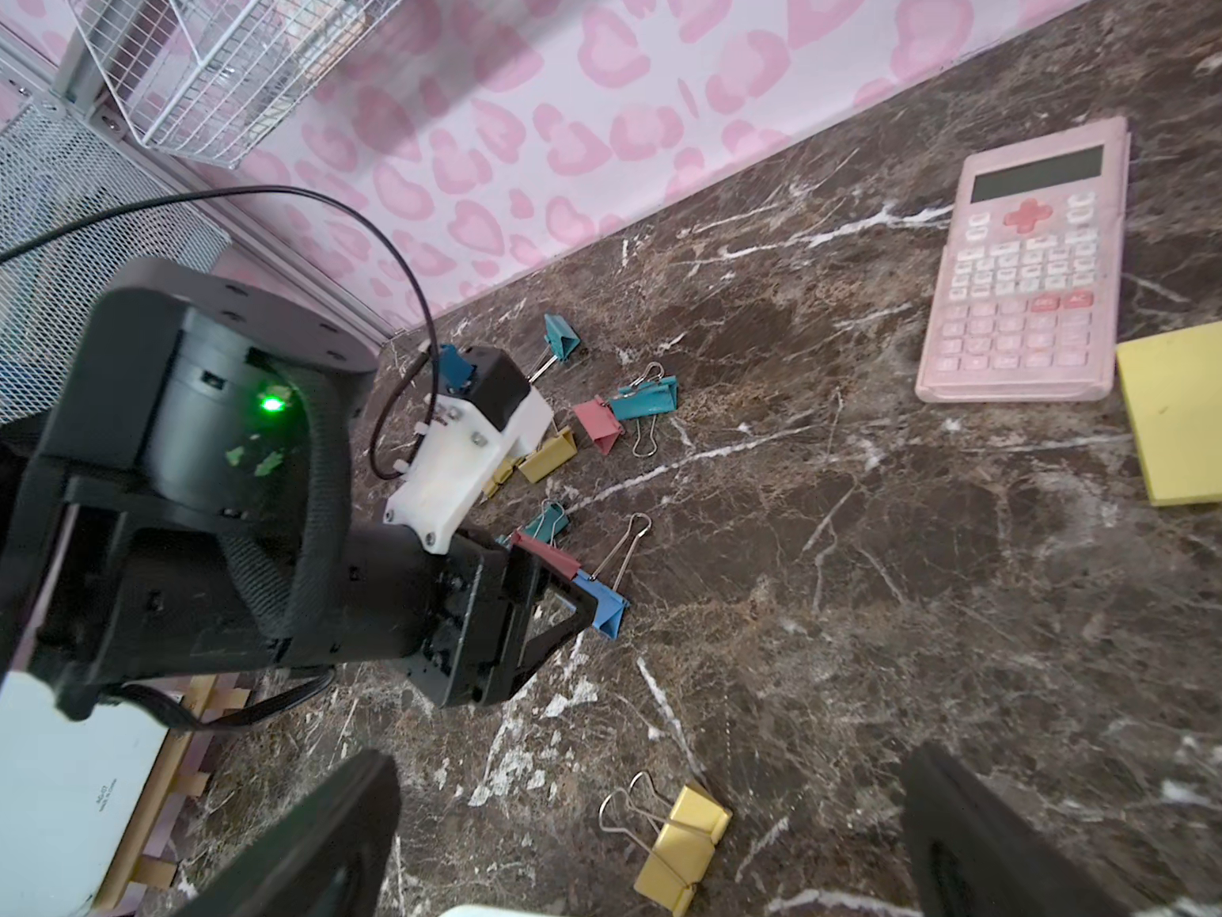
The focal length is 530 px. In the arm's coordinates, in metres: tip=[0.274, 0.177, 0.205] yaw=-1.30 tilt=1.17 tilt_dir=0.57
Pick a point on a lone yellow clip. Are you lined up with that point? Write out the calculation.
Lone yellow clip: at (684, 849)
Going straight down, the gripper lands at: (896, 839)
Offset right in the image ~ -0.096 m
Offset up in the image ~ -0.003 m
Image right, in the arm's axes = (cos(yaw), sin(yaw)) = (cos(-1.30), sin(-1.30)) = (0.267, -0.964)
Image up, in the arm's axes = (-sin(yaw), cos(yaw)) = (0.964, 0.267)
Move = offset right * image right + offset up * image up = -0.096 * (0.267, -0.964) + (-0.003) * (0.964, 0.267) = (-0.029, 0.092) m
Goal = tip + move = (0.274, 0.177) + (-0.029, 0.092) = (0.245, 0.269) m
Length of the move = sqrt((-0.029)**2 + 0.092**2) = 0.096 m
Lined up (within 0.02 m)? 0.096 >= 0.02, so no
